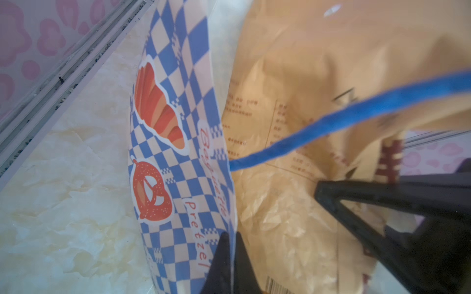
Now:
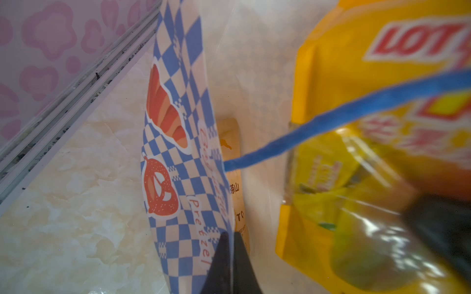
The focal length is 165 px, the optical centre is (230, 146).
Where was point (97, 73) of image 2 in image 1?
[60, 77]
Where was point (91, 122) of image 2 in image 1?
[57, 131]
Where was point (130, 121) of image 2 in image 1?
[101, 127]
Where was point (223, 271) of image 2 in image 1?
on the gripper
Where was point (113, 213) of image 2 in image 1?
[90, 224]
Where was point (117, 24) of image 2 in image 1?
[78, 22]
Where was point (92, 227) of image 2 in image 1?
[67, 241]
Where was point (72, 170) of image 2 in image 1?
[39, 184]
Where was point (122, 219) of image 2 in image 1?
[100, 229]
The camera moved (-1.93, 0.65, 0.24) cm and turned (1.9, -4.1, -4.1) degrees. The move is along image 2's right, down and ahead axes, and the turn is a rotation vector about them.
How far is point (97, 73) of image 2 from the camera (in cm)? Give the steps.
Match in image 1: (60, 77)
Lens distortion: small
Without the rotation = (60, 77) rotated by (-1.9, 4.1, 4.1) degrees = (89, 77)
Parallax in x = 89 - 97 = -8 px, too small to triangulate
Depth ~ 37.2 cm
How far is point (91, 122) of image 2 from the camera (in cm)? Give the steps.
Match in image 1: (57, 131)
Lens distortion: small
Without the rotation = (57, 131) rotated by (-1.9, 4.1, 4.1) degrees = (82, 126)
Parallax in x = 82 - 91 = -9 px, too small to triangulate
Depth ~ 30.2 cm
